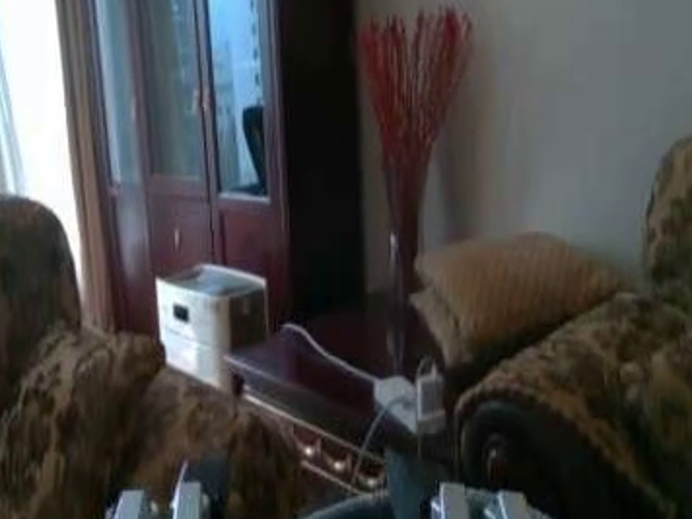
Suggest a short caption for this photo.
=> Living room corner with patterned seats
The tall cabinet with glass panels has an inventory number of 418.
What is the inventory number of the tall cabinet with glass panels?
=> 418
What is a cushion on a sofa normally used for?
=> It is used to support the body and make sitting or leaning more comfortable.
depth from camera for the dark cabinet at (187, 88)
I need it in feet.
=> The camera is 8.9ft from the dark cabinet at (187, 88).
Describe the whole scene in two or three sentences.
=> This is a corner of a living room with brown patterned upholstered seats on both sides and a dark wooden table between them. Behind them are a tall dark cabinet with glass panels, a white box-shaped object and a vase of tall red stems. Bright light comes in from the left, and parts of a gripper show along the bottom edge.
